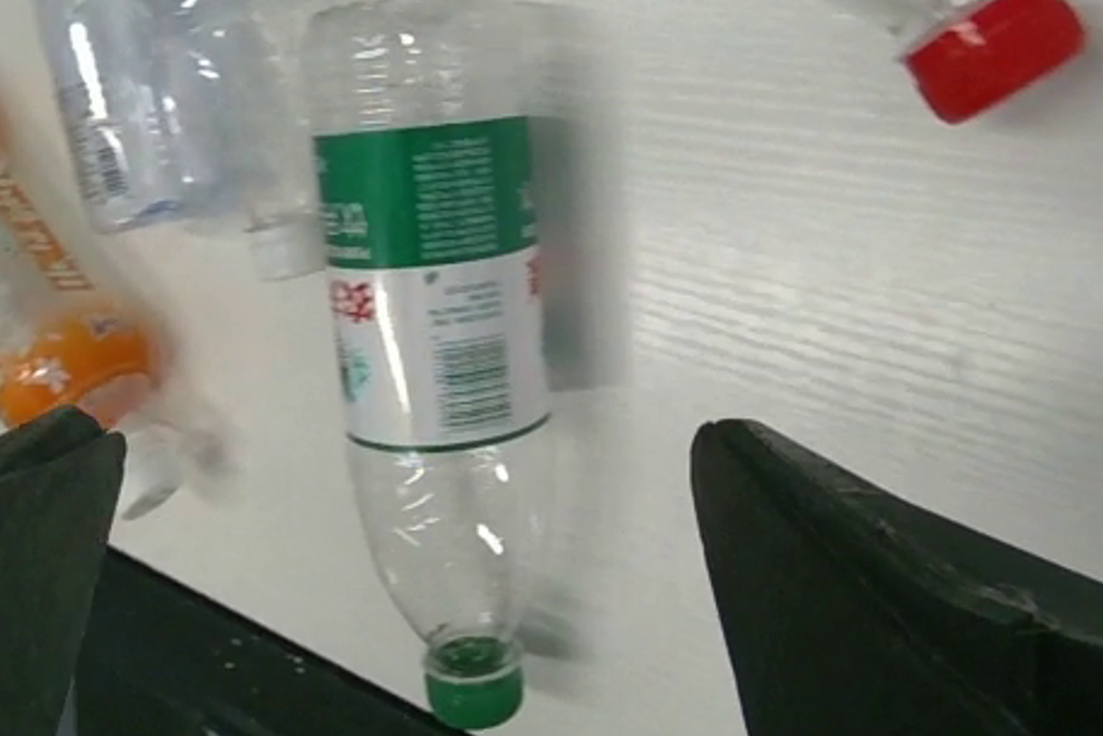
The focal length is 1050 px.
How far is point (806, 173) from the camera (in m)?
0.278
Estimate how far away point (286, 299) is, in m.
0.401
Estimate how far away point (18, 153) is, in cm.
48.1
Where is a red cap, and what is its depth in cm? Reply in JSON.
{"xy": [1019, 35], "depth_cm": 20.8}
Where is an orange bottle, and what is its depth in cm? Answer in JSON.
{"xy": [44, 328], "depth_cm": 41.1}
